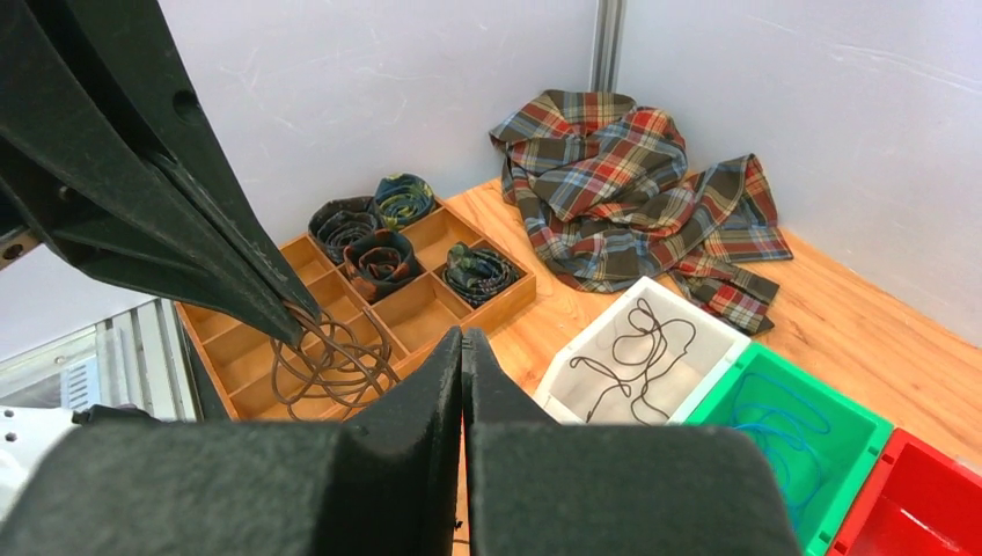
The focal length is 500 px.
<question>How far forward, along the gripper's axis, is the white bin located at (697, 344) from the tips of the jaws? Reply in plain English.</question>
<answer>The gripper's remaining advance to be level with the white bin located at (697, 344) is 18.5 cm.</answer>
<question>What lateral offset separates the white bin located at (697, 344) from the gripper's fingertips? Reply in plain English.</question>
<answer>The TCP must translate sideways to align with the white bin located at (697, 344), by 21.4 cm to the right.</answer>
